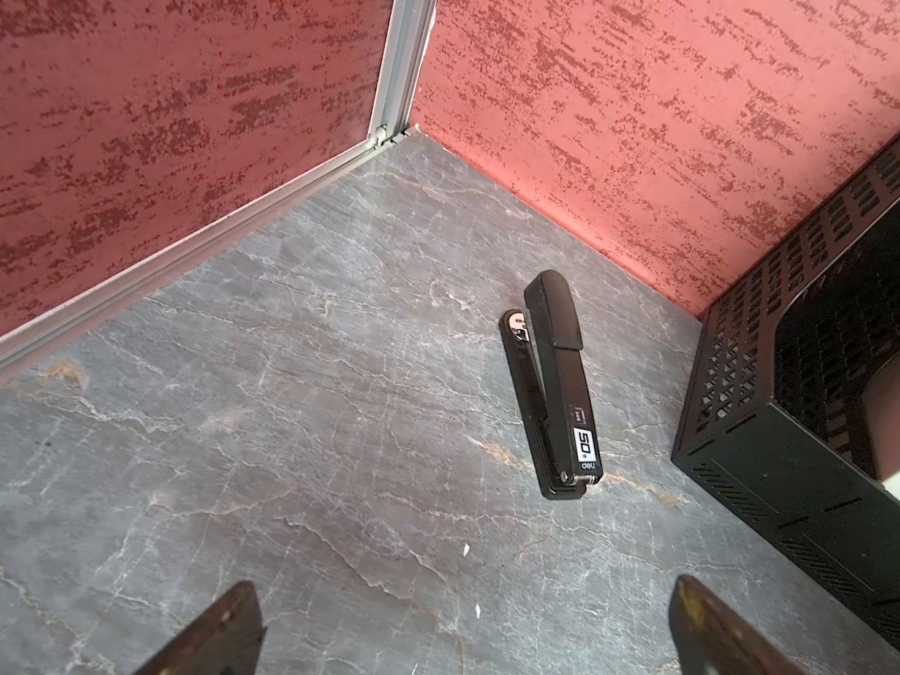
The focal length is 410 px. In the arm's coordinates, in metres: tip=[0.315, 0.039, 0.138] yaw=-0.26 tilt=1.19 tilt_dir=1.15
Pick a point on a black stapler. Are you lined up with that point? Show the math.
Black stapler: pixel (540, 335)
Where the gripper would land, going straight down: (358, 661)
Offset right in the image: about 0.090 m
Offset up in the image: about 0.177 m
Image right, in the arm's axes = (cos(yaw), sin(yaw)) = (cos(-0.26), sin(-0.26)) = (0.966, -0.257)
Image up, in the arm's axes = (-sin(yaw), cos(yaw)) = (0.257, 0.966)
Move = offset right * image right + offset up * image up = 0.090 * (0.966, -0.257) + 0.177 * (0.257, 0.966) = (0.132, 0.148) m
New position = tip + move = (0.315, 0.039) + (0.132, 0.148) = (0.447, 0.187) m
Length of the move = sqrt(0.132^2 + 0.148^2) = 0.198 m
Lined up (within 0.02 m)? 0.198 >= 0.02, so no
